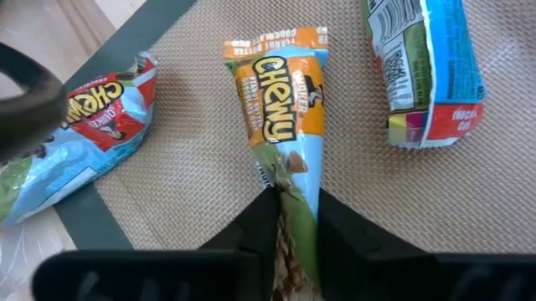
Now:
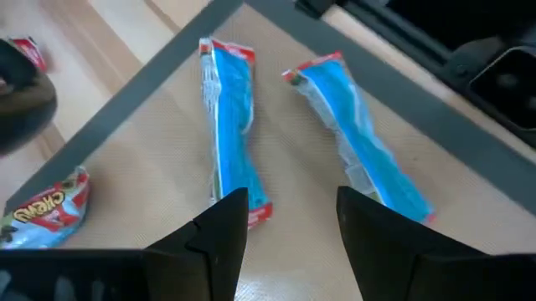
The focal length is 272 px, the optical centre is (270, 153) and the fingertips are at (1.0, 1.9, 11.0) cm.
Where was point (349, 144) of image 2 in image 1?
out of view
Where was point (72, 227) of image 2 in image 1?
[132, 144]
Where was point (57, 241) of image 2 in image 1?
[110, 166]
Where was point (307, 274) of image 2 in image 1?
out of view
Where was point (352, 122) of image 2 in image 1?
out of view
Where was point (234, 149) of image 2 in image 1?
out of view
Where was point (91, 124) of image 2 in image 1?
out of view
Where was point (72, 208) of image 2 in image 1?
[136, 107]
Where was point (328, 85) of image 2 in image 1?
out of view
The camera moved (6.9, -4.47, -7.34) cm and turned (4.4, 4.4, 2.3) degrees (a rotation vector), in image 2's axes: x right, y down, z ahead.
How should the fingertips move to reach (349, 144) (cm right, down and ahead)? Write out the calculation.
Same point in image 1: out of view, so can't triangulate
Depth by eye: about 15.0 cm
Right of the camera = (x - centre x) * depth / focal length = (349 - 270) * 15.0 / 272 = 4.4 cm
Down from the camera = (y - centre y) * depth / focal length = (144 - 153) * 15.0 / 272 = -0.5 cm
Offset = (right, down, depth) - fingertips = (4.4, -0.5, 15.0) - (1.0, 1.9, 11.0) = (3.4, -2.4, 4.0) cm
Between the fingers? no
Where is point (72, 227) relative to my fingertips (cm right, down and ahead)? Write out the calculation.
Same point in image 1: (132, 144)
Lens distortion: small
With the camera's turn undone = (132, 144) rotated by (-4.4, -4.4, -2.3) degrees = (105, 171)
Shift in y = 171 - 227 = -56 px
Pixels from centre = 171 - 153 = 18 px
Depth = (focal length * move down - pixels from centre * move ahead) / shift = (272 * (-4.47) - 18 * (-7.34)) / (-56) = (-1215.84 - (-132.12)) / (-56) = -1083.72 / (-56) = 19.4 cm
Right of the camera: about -14.3 cm
Down from the camera: about 5.4 cm
Offset = (right, down, depth) - fingertips = (-14.3, 5.4, 19.4) - (1.0, 1.9, 11.0) = (-15.3, 3.5, 8.4) cm
Between the fingers? no
